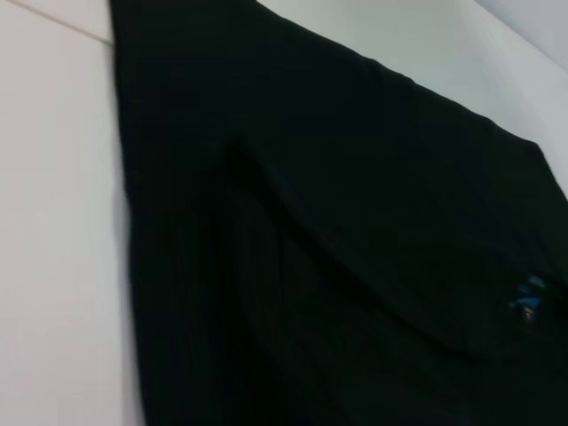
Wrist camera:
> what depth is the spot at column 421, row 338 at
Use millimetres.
~299 millimetres
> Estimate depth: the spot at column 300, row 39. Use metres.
~0.431 metres
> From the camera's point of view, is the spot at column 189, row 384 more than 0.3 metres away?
No
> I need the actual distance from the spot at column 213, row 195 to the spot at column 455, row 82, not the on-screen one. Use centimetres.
~42.8 centimetres
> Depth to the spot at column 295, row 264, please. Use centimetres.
~27.2 centimetres
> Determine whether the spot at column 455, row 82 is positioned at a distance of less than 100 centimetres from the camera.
Yes
